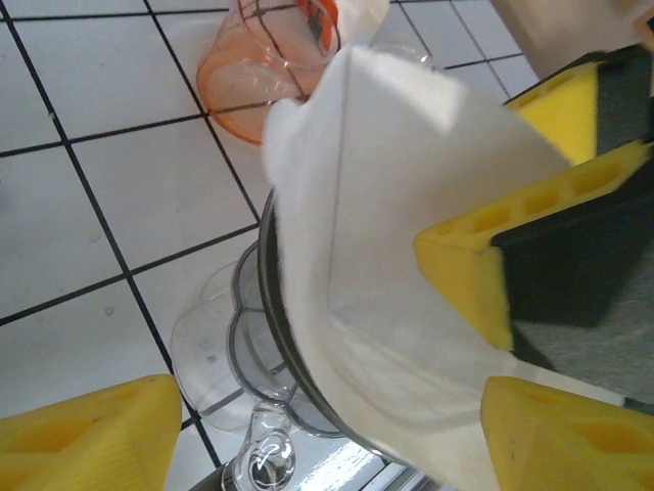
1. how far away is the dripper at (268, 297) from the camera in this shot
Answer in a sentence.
Seen from the camera, the dripper at (268, 297) lies at a depth of 10.2 centimeters.
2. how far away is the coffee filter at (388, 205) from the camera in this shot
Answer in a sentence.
Seen from the camera, the coffee filter at (388, 205) lies at a depth of 11.9 centimeters.
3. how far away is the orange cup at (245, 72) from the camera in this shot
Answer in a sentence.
Seen from the camera, the orange cup at (245, 72) lies at a depth of 35.0 centimeters.
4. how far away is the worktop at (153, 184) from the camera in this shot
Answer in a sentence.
Seen from the camera, the worktop at (153, 184) lies at a depth of 28.5 centimeters.
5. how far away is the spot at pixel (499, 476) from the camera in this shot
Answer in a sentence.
Seen from the camera, the spot at pixel (499, 476) lies at a depth of 8.6 centimeters.
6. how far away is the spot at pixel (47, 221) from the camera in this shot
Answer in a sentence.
Seen from the camera, the spot at pixel (47, 221) lies at a depth of 24.8 centimeters.
